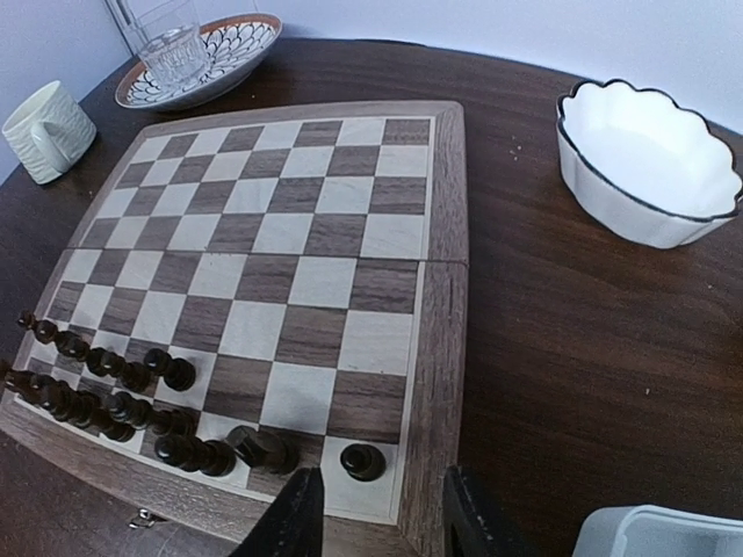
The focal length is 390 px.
The axial distance from the jaws to the board near <276, 246> is 13.5 centimeters.
The side-to-side move that centers the gripper on the small brown pawn near <187, 453> is 7.1 centimeters to the left.
Moving straight along its axis, the tool tip reaches the level of the small brown pawn near <187, 453> after 2.3 centimeters.
The side of the gripper that the small white bowl near <643, 165> is on is the right.
In the gripper frame, the vertical correction needed to align with the small white bowl near <643, 165> is 6.7 centimeters up.
Aiming the tool tip at the board near <276, 246> without moving forward requires 5.6 centimeters to the left and 1.8 centimeters up.
